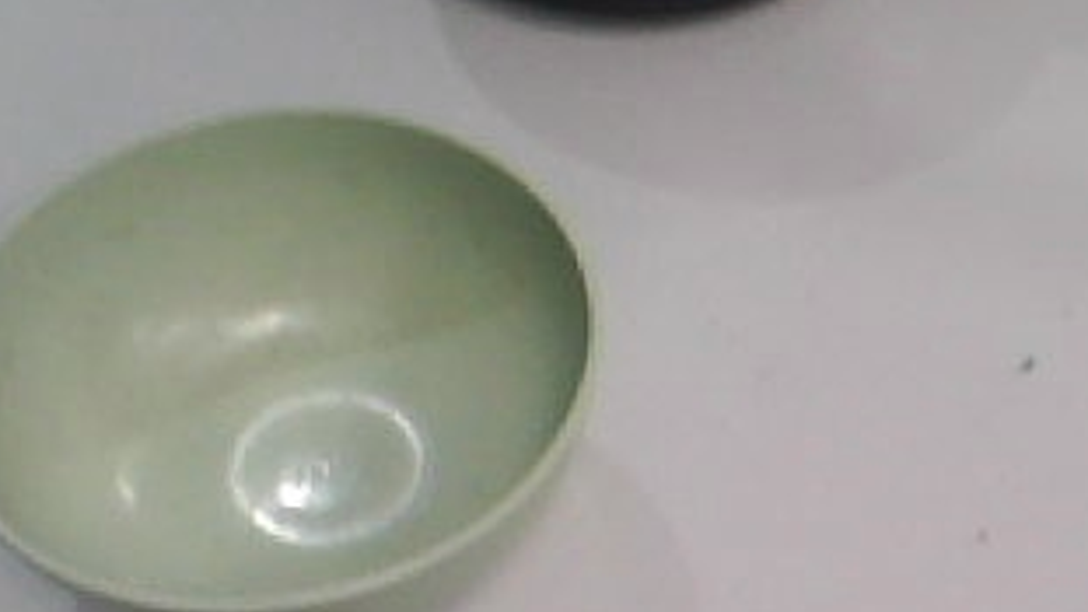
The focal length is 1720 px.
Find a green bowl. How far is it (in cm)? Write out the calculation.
Location: (264, 372)
Endpoints: (264, 117), (264, 610)
Span in the image = 610 - 117 = 493 px
Actual span ≈ 11.6 cm
Distance from the camera = focal length · actual span / span in the image = 1720 · 11.6 / 493 = 40.5 cm
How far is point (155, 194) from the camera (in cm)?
40.7
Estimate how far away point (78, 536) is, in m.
0.388
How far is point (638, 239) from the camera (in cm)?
45.4
